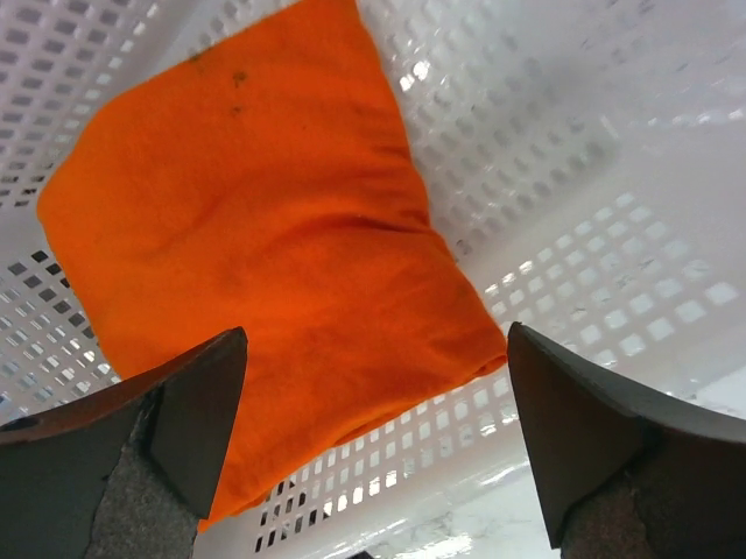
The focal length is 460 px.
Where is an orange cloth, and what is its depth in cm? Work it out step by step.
Pixel: (245, 191)
Edge pixels: (174, 67), (358, 435)
Size in the image = √((358 − 174)² + (435 − 67)²) = 411 px
Physical size ≈ 18.9 cm
Depth = focal length × physical size ÷ size in the image = 460 × 18.9 ÷ 411 = 21.2 cm
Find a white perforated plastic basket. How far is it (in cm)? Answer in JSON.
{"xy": [576, 125], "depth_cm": 21.2}
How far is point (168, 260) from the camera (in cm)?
22.4
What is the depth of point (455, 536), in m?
0.343
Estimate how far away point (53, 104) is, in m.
0.208
